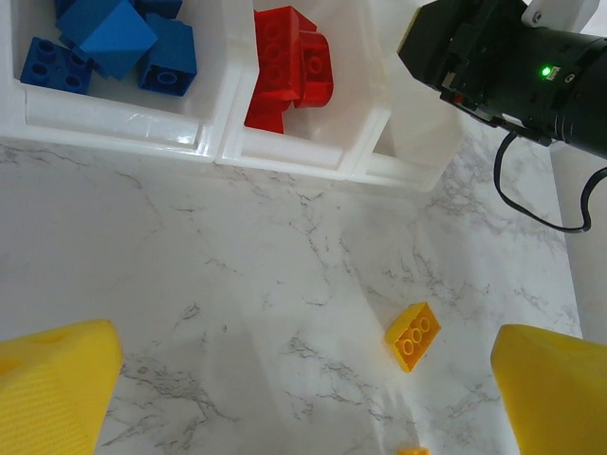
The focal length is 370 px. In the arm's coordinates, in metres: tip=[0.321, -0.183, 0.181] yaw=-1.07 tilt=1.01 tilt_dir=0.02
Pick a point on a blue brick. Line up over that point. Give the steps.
Blue brick: pixel (167, 68)
Spot straight below the gripper: (140, 346)
Gap right in the picture: about -0.017 m (measured parallel to the ground, though from here the point appears right of the landing spot)
Gap up in the picture: about 0.175 m
Picture right, in the arm's axes = (cos(yaw), sin(yaw)) = (cos(-1.07), sin(-1.07)) = (0.480, -0.877)
Picture up, in the arm's axes = (-sin(yaw), cos(yaw)) = (0.877, 0.480)
Move = gap right * picture right + gap up * picture up = -0.017 * (0.480, -0.877) + 0.175 * (0.877, 0.480) = (0.145, 0.099) m
New position = tip + move = (0.321, -0.183) + (0.145, 0.099) = (0.466, -0.084) m
Distance to move = sqrt(0.145^2 + 0.099^2) = 0.176 m
Lined up to begin with (within 0.02 m)? 0.176 >= 0.02, so no
